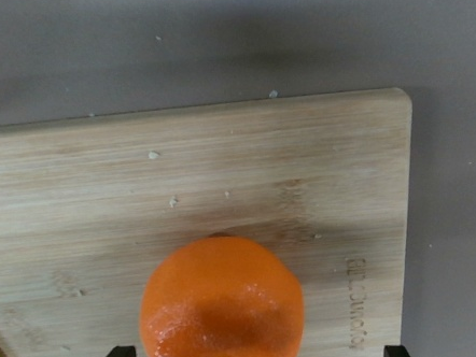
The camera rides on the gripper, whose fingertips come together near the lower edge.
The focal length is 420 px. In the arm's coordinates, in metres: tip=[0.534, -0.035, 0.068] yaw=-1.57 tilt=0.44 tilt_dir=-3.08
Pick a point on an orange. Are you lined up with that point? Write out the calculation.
Orange: at (222, 333)
Where the gripper would land: (261, 345)
Gap right in the picture ≈ -0.015 m
Gap up in the picture ≈ 0.006 m
Picture right, in the arm's axes = (cos(yaw), sin(yaw)) = (cos(-1.57), sin(-1.57)) = (0.001, -1.000)
Picture up, in the arm's axes = (-sin(yaw), cos(yaw)) = (1.000, 0.001)
Move = gap right * picture right + gap up * picture up = -0.015 * (0.001, -1.000) + 0.006 * (1.000, 0.001) = (0.006, 0.015) m
Target = tip + move = (0.534, -0.035) + (0.006, 0.015) = (0.540, -0.020) m
Length of the move = sqrt(0.006^2 + 0.015^2) = 0.016 m
Lined up (within 0.02 m)? 0.016 < 0.02, so yes
